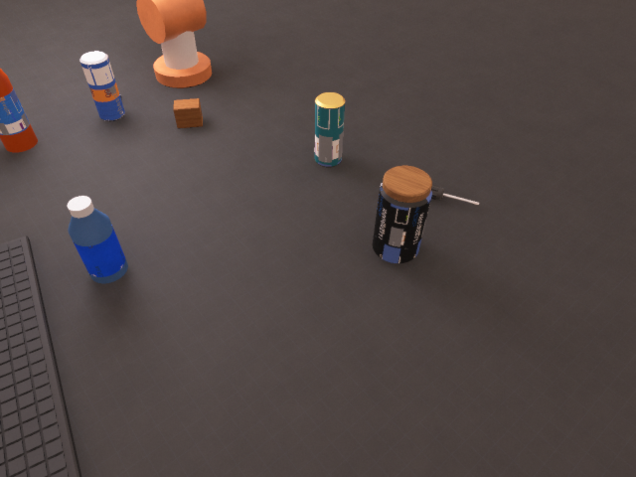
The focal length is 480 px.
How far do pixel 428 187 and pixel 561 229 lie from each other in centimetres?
30.7

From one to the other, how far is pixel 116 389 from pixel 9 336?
6.68 inches

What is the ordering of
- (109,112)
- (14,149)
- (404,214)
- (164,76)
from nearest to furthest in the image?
(404,214), (14,149), (109,112), (164,76)

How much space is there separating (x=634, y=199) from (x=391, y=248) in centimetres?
49.5

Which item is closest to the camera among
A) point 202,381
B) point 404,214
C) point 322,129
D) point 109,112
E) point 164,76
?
point 202,381

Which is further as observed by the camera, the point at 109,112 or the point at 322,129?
the point at 109,112

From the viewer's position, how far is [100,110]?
3.327ft

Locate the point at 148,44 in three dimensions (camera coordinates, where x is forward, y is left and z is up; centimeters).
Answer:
(130.5, 45.9, 52.7)

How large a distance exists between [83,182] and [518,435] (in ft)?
2.675

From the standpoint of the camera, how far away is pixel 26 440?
1.780 feet

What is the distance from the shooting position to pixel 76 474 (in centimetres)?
52.1

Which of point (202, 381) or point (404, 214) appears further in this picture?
point (404, 214)

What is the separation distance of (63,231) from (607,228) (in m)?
0.919

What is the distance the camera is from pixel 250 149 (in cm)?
97.0

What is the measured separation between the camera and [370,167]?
0.933 meters

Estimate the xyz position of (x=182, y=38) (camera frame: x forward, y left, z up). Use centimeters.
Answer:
(108.5, 30.6, 45.1)

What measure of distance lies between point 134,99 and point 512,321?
3.014 ft

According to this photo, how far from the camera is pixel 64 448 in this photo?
540 millimetres

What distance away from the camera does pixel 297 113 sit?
1.067 metres

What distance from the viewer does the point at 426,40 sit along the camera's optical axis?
134.6cm

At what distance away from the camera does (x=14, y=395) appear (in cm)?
58.0

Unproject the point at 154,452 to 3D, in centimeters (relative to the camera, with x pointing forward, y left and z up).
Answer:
(55.2, 18.7, -24.5)

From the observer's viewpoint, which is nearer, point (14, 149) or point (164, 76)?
point (14, 149)
